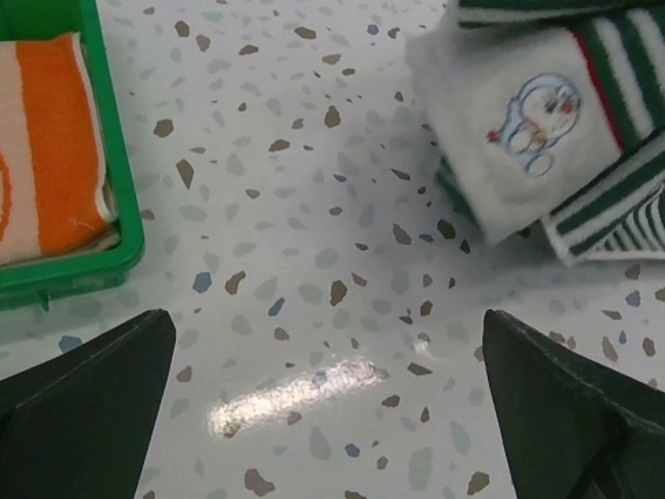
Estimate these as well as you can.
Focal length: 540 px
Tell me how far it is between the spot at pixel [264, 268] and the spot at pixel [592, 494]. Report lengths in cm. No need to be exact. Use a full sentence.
The Euclidean distance from the spot at pixel [264, 268] to the spot at pixel [592, 494] measures 32 centimeters.

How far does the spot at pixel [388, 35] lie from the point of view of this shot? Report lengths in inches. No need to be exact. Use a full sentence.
From where the picture was taken, the spot at pixel [388, 35] is about 21 inches away.

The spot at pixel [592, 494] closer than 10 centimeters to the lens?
yep

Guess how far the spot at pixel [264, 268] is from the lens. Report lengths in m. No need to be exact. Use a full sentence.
Relative to the camera, the spot at pixel [264, 268] sits at a depth of 0.39 meters.

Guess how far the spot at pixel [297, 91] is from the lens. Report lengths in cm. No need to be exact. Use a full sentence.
From the viewpoint of this photo, the spot at pixel [297, 91] is 47 centimeters away.

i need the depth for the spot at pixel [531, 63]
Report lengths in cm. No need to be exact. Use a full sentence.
The spot at pixel [531, 63] lies at roughly 30 centimeters from the camera.

